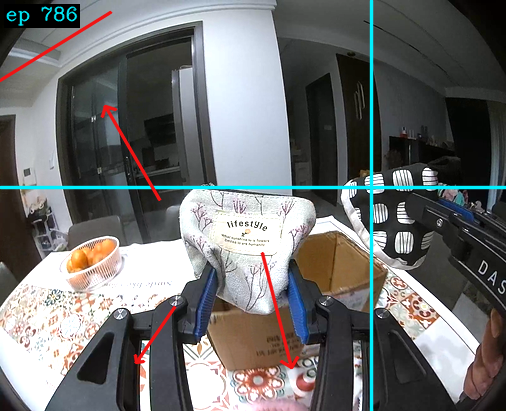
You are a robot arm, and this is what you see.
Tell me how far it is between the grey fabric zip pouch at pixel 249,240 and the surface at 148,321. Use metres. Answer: 0.075m
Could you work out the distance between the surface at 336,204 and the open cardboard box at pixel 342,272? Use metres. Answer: 2.760m
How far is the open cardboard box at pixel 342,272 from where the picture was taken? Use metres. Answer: 0.312m
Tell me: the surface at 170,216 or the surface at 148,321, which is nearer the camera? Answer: the surface at 148,321
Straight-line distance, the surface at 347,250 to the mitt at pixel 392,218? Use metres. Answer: 0.194m
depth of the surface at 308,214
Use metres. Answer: 0.126m
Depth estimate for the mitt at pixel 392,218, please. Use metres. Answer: 0.114m
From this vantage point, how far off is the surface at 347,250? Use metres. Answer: 0.291m
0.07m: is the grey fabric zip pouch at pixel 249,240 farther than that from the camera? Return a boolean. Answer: true
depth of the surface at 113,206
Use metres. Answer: 1.471m
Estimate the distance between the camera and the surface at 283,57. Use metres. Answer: 2.074m
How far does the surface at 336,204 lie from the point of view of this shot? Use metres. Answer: 2.801m
